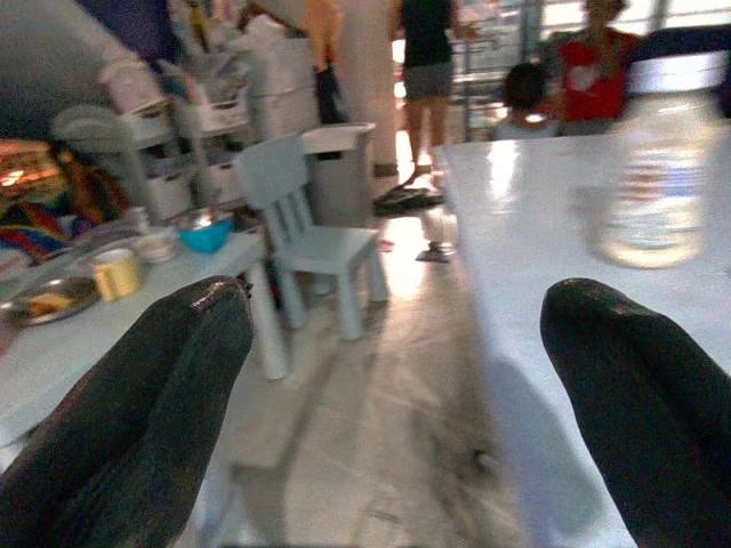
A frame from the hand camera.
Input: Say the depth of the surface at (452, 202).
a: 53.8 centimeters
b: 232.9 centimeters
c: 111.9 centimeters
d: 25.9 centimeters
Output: a: 53.8 centimeters
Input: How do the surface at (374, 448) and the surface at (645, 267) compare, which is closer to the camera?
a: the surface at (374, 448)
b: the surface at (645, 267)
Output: b: the surface at (645, 267)
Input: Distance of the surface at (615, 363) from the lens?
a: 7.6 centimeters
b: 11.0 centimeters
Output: a: 7.6 centimeters
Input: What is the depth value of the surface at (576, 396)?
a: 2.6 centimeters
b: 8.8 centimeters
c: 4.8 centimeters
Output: b: 8.8 centimeters
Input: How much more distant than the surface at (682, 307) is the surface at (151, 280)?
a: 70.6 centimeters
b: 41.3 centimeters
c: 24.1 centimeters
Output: a: 70.6 centimeters
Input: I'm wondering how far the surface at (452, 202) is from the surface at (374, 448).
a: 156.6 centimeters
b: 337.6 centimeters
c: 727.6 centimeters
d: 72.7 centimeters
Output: d: 72.7 centimeters
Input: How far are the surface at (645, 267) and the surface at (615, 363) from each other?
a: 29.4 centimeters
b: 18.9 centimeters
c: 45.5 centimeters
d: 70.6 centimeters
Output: a: 29.4 centimeters
